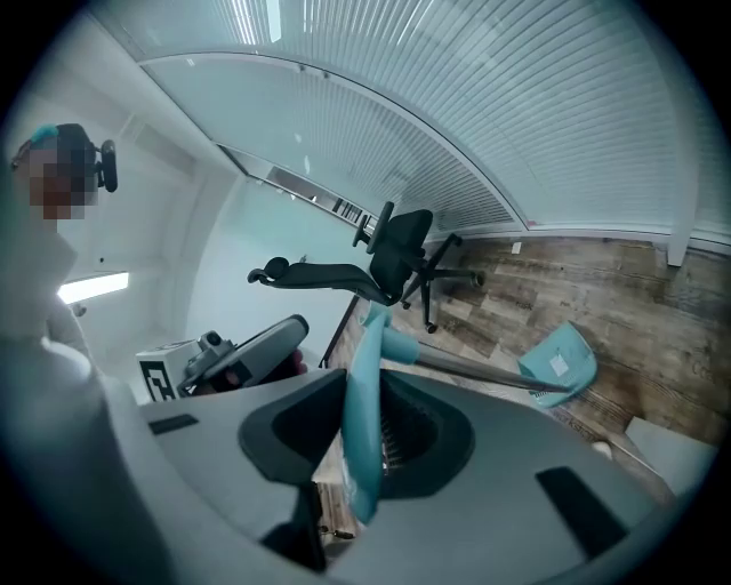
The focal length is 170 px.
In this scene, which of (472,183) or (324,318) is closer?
(472,183)

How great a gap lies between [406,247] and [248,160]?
94.68 inches

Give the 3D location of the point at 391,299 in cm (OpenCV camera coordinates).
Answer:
(13.6, 7.5, 92.9)

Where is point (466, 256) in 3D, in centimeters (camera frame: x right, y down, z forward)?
(64.7, -19.1, 101.2)

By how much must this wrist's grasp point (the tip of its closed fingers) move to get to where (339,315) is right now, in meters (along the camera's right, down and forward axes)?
(-0.391, 0.394, 2.429)

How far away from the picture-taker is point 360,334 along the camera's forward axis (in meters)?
1.979

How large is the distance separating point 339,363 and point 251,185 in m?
2.724

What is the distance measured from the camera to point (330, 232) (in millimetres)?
2276

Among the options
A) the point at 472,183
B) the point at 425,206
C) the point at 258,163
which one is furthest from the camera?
the point at 258,163

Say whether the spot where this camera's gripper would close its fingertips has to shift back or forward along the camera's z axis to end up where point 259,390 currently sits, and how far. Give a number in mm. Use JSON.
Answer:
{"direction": "back", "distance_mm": 45}

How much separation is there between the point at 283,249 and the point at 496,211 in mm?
2314

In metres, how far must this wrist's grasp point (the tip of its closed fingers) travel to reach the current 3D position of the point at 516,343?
0.771

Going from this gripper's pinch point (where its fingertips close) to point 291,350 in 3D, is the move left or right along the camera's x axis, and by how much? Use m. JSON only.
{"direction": "left", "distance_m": 0.064}

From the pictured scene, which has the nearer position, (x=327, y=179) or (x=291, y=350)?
(x=291, y=350)

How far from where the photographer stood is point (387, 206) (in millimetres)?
681

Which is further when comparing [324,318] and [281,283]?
[324,318]

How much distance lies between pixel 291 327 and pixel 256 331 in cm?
272.6

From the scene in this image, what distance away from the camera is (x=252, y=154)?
115.5 cm

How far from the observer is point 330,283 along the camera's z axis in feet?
2.695

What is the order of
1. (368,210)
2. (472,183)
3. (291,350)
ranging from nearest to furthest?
1. (291,350)
2. (472,183)
3. (368,210)

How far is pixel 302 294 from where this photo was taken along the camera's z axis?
2.351 m

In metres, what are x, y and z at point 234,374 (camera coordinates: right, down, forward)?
(-0.118, 0.079, 0.123)

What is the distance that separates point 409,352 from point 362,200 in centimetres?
142.5

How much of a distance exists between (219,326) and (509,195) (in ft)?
11.183

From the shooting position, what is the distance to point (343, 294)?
8.153 feet

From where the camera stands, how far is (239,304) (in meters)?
2.166

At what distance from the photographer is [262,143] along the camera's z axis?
3.068 feet
